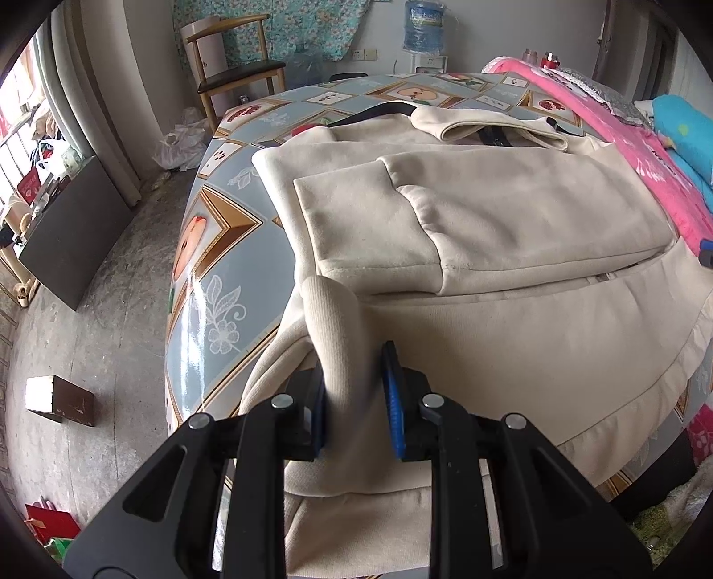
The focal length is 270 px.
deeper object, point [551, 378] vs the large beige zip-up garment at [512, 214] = the large beige zip-up garment at [512, 214]
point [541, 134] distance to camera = 23.4 centimetres
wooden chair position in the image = [235, 75]
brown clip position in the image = no brown clip in this image
